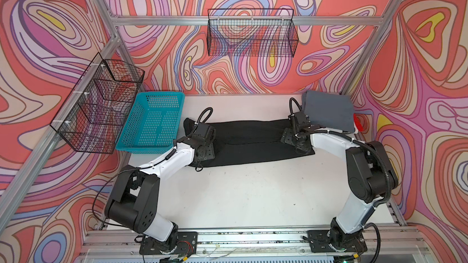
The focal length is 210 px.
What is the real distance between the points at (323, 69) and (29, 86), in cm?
122.6
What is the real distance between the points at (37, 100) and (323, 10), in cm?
109.8
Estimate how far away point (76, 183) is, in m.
0.73
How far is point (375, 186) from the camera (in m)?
0.49
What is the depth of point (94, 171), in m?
0.82
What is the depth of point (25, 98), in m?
0.56
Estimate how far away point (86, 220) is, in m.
0.77
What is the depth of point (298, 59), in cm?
112.7
